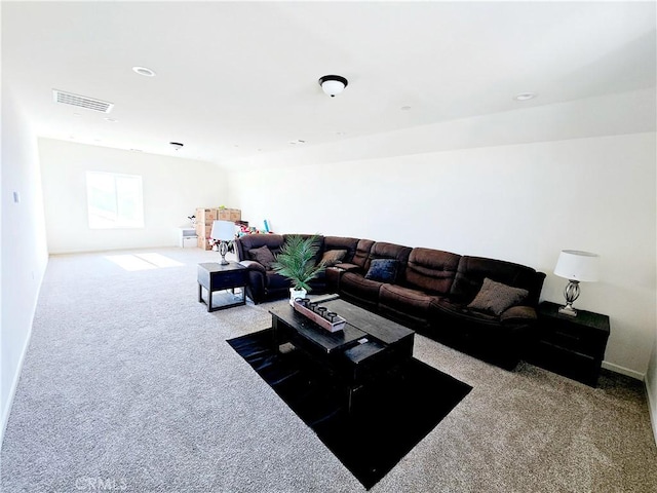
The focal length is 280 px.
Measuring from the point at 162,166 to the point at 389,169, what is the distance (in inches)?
259

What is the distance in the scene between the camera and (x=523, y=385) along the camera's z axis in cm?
254

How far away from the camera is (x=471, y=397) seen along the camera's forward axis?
7.67 feet

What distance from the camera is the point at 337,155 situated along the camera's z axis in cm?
527

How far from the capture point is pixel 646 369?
271 centimetres

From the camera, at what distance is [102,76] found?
2.65m

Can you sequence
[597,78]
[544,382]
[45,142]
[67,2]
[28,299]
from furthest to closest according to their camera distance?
1. [45,142]
2. [28,299]
3. [544,382]
4. [597,78]
5. [67,2]

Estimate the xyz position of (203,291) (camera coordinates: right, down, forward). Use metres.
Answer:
(-2.06, 0.74, 4.67)

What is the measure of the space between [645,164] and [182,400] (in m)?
4.57

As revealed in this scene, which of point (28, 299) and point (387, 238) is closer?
point (28, 299)

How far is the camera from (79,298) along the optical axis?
4.05m

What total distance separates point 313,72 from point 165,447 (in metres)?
2.89

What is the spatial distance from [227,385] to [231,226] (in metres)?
2.36

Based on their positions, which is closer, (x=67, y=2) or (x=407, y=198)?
(x=67, y=2)

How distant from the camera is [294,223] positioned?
265 inches

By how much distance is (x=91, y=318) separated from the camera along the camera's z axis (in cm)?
345

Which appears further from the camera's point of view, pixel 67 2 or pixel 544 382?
pixel 544 382

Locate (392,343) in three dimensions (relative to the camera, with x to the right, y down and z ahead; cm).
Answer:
(53, 80, 234)

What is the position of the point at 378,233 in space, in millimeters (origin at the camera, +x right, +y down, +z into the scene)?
(880, -227, 4996)

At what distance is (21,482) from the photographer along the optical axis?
1.49m

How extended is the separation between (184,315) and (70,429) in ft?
6.09

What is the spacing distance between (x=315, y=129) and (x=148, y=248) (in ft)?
21.1

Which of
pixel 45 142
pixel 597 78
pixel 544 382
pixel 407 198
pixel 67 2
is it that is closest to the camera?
pixel 67 2
